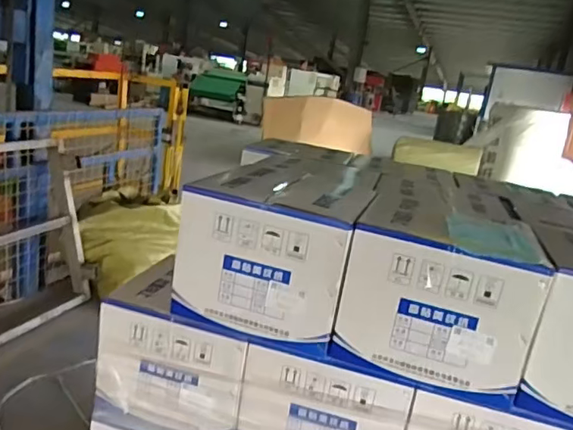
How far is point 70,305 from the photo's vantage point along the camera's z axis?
7.730 ft

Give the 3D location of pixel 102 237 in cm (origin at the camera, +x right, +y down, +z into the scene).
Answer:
(-82.8, 10.1, 240.1)

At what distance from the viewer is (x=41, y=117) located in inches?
90.56

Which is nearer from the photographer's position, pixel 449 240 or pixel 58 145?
pixel 449 240

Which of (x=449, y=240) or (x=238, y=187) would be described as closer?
(x=449, y=240)

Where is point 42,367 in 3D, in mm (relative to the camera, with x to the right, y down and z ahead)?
(-936, 586, 2046)

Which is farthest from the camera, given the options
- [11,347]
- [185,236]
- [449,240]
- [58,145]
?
[58,145]

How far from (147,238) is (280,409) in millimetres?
1630

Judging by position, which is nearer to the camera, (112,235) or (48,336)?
(48,336)

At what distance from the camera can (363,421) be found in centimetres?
91.2

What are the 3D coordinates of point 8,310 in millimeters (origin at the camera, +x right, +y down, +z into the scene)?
(-1191, 411, 2285)

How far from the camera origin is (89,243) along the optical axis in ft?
7.951

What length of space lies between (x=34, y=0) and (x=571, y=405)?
2.370 meters

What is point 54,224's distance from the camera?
2.433 meters

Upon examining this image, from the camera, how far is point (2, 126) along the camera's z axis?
2179 millimetres

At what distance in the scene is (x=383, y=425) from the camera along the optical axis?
0.906 meters

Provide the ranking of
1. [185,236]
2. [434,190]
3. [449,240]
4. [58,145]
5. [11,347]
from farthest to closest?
[58,145], [11,347], [434,190], [185,236], [449,240]

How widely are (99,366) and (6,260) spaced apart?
1.578 m

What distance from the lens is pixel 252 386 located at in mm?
950

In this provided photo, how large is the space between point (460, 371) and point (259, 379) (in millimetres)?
341

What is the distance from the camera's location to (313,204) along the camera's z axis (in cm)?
88.9

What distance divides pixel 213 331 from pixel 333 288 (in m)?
0.239

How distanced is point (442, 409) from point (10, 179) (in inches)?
79.70
